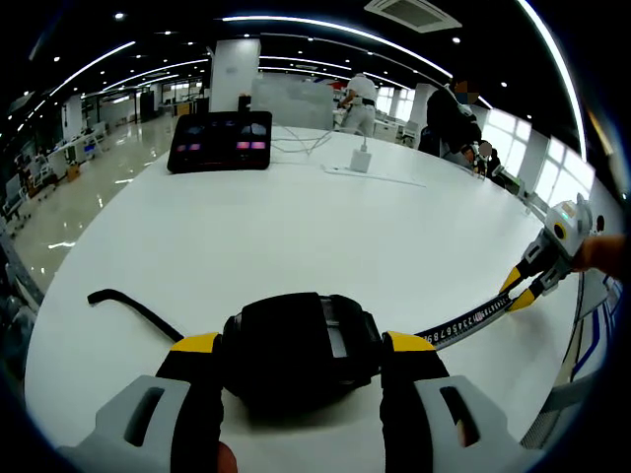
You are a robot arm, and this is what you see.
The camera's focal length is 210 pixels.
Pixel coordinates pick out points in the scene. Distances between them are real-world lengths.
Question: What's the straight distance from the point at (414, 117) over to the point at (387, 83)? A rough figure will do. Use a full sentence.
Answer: The direct distance between the point at (414, 117) and the point at (387, 83) works out to 153 cm.

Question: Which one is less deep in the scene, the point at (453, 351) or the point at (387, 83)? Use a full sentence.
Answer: Out of the point at (453, 351) and the point at (387, 83), closest to the camera is the point at (453, 351).

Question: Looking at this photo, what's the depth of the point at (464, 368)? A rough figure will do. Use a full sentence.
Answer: The point at (464, 368) appears at a camera distance of 13 cm.

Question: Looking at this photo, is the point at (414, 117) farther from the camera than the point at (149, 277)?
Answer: Yes.

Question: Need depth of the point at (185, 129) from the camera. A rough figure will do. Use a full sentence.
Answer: From where the picture was taken, the point at (185, 129) is about 36 cm away.

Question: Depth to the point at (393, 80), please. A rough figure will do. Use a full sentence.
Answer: Seen from the camera, the point at (393, 80) lies at a depth of 473 cm.

